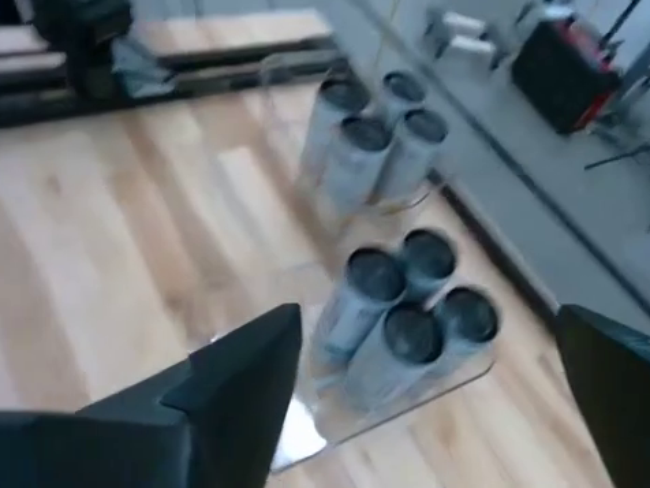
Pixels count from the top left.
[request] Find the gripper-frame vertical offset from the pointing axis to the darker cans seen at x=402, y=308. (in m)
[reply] You'd move 0.115 meters down.
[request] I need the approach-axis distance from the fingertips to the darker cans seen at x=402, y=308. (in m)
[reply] That'd be 0.224 meters.
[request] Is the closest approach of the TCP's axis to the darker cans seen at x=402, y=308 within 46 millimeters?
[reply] nope
